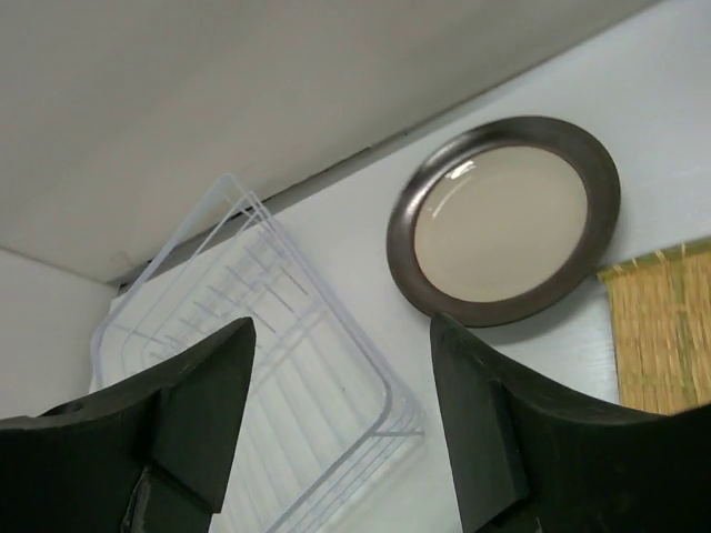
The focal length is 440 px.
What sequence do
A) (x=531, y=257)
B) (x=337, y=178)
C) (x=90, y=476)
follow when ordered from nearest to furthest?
(x=90, y=476), (x=531, y=257), (x=337, y=178)

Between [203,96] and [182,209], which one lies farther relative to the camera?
[182,209]

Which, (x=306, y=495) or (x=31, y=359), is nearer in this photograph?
(x=306, y=495)

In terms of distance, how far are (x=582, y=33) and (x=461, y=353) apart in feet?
1.750

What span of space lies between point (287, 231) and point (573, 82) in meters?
0.402

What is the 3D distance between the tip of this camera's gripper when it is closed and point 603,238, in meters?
0.284

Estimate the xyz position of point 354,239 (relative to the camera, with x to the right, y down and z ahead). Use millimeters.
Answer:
(-3, -38, 554)

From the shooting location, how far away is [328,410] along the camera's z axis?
47.0 cm

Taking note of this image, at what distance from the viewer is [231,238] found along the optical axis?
724 mm

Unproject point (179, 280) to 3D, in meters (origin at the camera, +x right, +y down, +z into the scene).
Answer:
(-0.310, 0.019, 0.761)

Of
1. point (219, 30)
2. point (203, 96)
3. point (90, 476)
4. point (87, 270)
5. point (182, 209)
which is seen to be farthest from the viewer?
point (87, 270)

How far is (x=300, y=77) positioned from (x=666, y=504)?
0.555 m

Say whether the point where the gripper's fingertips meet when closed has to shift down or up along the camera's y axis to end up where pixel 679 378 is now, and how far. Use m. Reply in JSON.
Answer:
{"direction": "down", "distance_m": 0.053}

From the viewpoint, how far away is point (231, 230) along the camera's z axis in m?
0.735

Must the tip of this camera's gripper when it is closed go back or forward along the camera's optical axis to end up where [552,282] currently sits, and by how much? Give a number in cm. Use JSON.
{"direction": "forward", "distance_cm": 21.6}

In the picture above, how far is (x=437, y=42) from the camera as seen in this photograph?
0.496 m

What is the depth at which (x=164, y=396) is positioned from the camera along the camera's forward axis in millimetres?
82

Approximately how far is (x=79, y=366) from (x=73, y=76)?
0.548 meters

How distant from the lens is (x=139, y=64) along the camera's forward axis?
0.494 metres

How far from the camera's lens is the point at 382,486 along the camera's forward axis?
0.400 metres

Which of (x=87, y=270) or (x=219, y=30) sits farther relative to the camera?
(x=87, y=270)

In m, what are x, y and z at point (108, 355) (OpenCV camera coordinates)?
(-0.455, 0.157, 0.794)

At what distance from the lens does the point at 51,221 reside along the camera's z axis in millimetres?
712

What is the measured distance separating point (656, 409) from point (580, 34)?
0.416 m

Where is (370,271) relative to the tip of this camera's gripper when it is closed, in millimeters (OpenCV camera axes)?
(20, -17, 368)

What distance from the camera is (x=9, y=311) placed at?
74.3 centimetres

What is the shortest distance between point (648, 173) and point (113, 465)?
444mm
